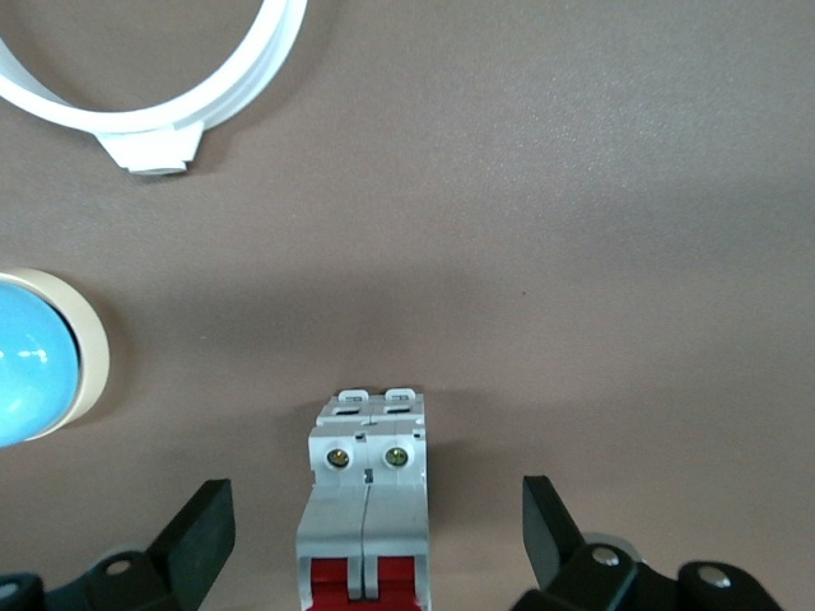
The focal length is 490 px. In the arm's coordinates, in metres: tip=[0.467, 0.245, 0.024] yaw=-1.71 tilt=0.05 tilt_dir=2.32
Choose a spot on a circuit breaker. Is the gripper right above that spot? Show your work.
Circuit breaker: pixel (367, 507)
Going straight down, the gripper lands at: (377, 486)
Error right in the image ≈ -0.001 m
Error up in the image ≈ 0.007 m (measured in the arm's xy plane; from this camera angle, the point appears below the landing spot)
Image right, in the arm's axes = (cos(yaw), sin(yaw)) = (cos(-1.71), sin(-1.71)) = (-0.139, -0.990)
Image up, in the arm's axes = (-sin(yaw), cos(yaw)) = (0.990, -0.139)
Move = error right × image right + error up × image up = -0.001 × (-0.139, -0.990) + 0.007 × (0.990, -0.139) = (0.007, 0.000) m
Goal = tip + move = (0.467, 0.245) + (0.007, 0.000) = (0.474, 0.245) m
Distance to move = √(0.007² + 0.000²) = 0.007 m
Lined up (within 0.02 m)? 0.007 < 0.02, so yes
